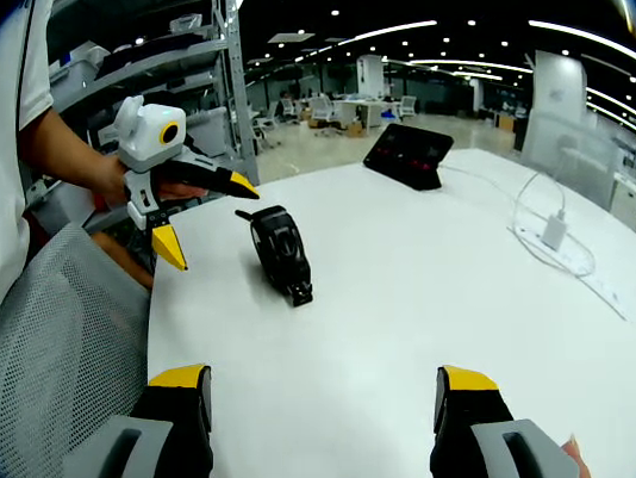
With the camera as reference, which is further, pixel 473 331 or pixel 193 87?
pixel 193 87

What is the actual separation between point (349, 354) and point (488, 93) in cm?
656.5

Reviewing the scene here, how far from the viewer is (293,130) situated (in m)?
4.559

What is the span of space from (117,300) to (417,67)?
6.438 m

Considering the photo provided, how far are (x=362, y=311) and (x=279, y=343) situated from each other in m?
0.093

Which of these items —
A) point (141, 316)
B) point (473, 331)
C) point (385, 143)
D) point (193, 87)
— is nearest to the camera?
point (473, 331)

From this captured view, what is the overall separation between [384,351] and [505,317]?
152mm

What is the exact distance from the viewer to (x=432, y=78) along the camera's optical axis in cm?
457.0

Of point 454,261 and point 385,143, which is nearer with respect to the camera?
point 454,261

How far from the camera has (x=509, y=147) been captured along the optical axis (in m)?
3.070

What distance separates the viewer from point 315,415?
0.166 meters

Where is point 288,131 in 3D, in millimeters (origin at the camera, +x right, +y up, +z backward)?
(-570, 2068, -4537)

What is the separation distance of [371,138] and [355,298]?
3935 millimetres

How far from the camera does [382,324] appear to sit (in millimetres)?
238

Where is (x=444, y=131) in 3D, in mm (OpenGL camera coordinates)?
(2105, 1805, -3560)

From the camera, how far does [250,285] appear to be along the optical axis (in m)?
0.304

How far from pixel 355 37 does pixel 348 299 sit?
5.942 metres

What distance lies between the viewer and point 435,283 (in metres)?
0.278

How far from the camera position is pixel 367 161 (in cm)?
64.6

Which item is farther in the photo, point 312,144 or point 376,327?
point 312,144

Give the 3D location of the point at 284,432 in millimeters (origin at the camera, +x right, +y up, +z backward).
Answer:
(-28, -151, -154)

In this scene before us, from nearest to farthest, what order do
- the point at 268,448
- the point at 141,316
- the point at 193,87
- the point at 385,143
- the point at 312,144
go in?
the point at 268,448 → the point at 141,316 → the point at 385,143 → the point at 193,87 → the point at 312,144

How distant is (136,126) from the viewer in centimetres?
19.4
